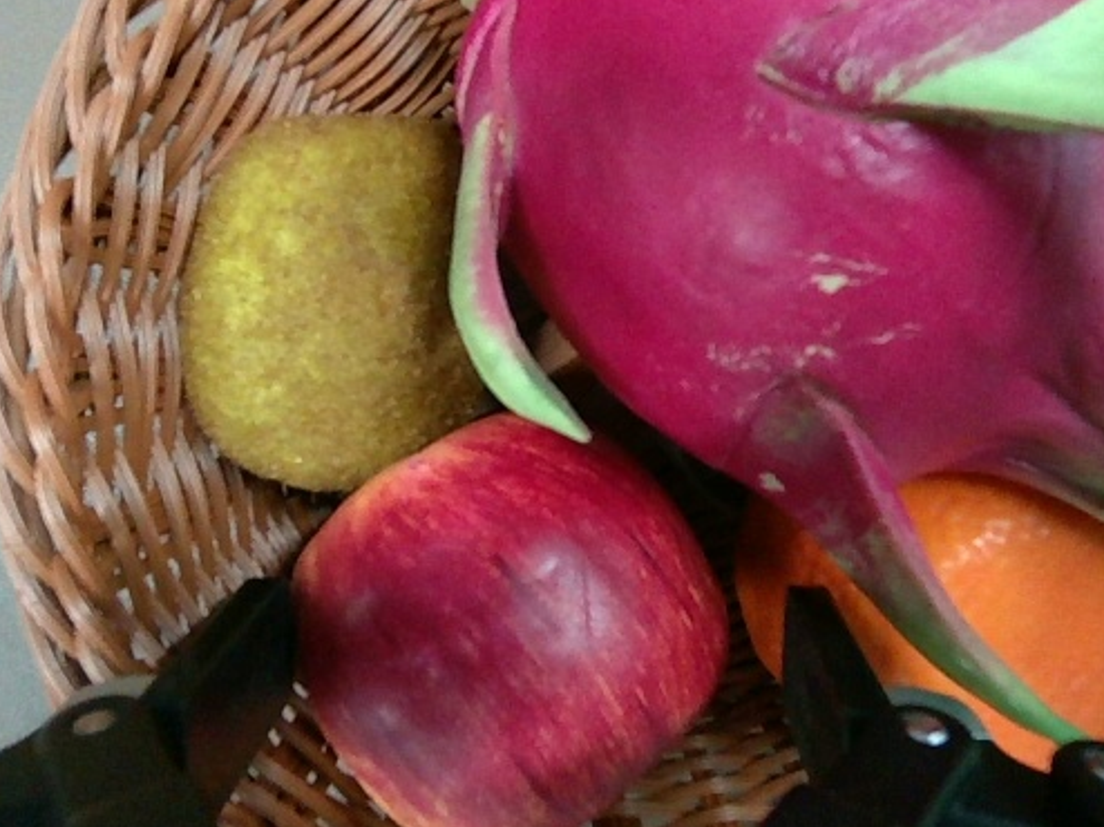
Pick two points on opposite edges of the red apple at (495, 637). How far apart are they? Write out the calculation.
Physical size ~ 6.5 cm
Edges: (341, 758), (669, 503)
Apparent size = sqrt((669 - 341)**2 + (758 - 503)**2) = 415 px
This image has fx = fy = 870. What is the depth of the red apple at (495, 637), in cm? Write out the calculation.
Depth = focal length * physical size / apparent size = 870 * 6.5 / 415 = 13.6 cm
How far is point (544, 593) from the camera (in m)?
0.129
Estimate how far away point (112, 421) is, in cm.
13.8
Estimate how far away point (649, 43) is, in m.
0.108
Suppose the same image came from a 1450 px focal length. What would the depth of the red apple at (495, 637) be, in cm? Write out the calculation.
Depth = focal length * physical size / apparent size = 1450 * 6.5 / 415 = 22.7 cm
